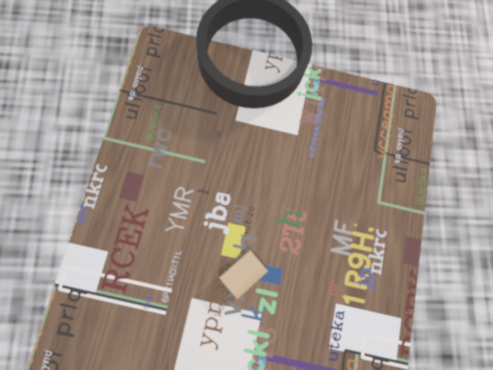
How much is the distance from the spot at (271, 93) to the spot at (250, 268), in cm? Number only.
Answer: 13.0
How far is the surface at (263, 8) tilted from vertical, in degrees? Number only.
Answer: 0
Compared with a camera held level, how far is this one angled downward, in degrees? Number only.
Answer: 77
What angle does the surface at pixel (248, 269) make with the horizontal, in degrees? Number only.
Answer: 0
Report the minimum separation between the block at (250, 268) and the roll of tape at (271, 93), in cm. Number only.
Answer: 11.4
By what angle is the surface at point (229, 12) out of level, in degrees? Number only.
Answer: 90
